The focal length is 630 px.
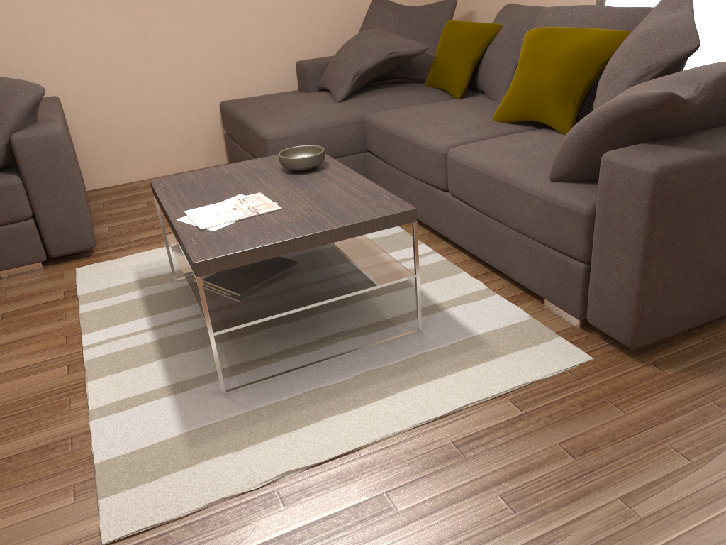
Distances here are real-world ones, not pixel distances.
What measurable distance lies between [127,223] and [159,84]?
1.28 m

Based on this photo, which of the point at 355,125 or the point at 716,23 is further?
the point at 355,125

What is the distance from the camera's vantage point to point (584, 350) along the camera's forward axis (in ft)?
8.01

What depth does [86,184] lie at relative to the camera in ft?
15.9

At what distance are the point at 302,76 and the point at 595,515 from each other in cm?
396

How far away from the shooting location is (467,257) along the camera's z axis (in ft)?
10.7

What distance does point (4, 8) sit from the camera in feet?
13.8

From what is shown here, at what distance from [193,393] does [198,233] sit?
608 millimetres

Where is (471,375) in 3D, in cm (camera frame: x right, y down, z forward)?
(40, 38, 235)

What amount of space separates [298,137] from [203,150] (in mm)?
1558

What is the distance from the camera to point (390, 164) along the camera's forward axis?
3783 millimetres

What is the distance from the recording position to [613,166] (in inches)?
85.0

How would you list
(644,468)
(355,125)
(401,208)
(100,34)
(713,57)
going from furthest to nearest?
(100,34) → (355,125) → (713,57) → (401,208) → (644,468)

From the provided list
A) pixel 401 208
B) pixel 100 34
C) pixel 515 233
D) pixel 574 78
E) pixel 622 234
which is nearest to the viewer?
pixel 622 234

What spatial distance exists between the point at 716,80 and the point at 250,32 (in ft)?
12.1

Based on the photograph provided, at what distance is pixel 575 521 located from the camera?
1726 millimetres

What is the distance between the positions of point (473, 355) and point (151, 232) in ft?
7.84

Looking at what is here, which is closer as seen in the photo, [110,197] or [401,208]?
[401,208]

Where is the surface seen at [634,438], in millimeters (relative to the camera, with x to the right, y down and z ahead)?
(862, 527, 1993)

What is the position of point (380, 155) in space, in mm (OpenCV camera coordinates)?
(107, -722, 3868)

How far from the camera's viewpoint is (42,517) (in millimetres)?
1897

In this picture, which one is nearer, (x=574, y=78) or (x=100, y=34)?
(x=574, y=78)

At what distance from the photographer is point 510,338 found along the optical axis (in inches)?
100
